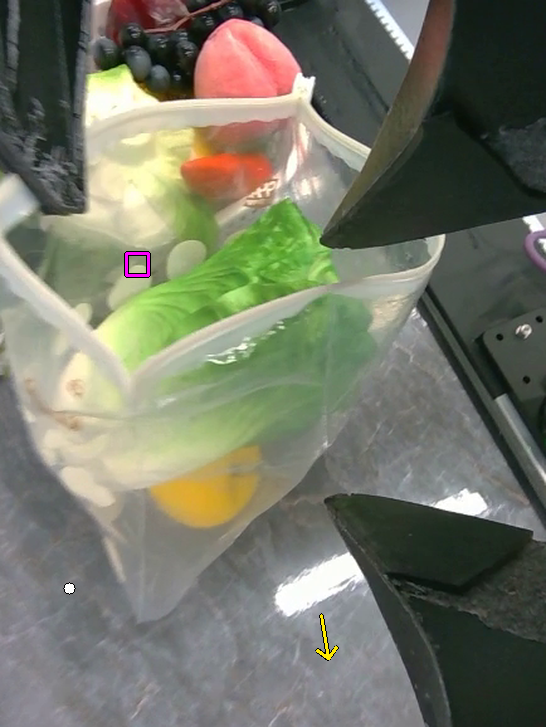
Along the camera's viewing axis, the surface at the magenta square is 0.301 metres out.
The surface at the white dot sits 0.338 metres from the camera.
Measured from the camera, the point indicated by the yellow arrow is 0.330 metres away.
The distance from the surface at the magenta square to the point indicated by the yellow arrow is 0.288 metres.
